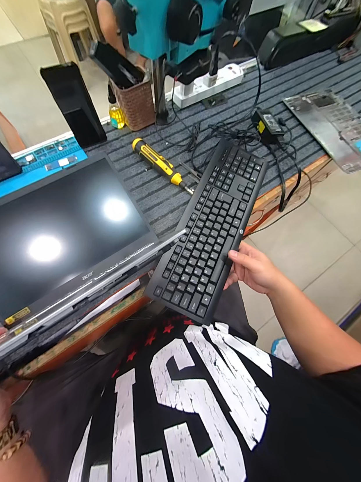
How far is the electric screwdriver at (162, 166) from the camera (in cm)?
45.4
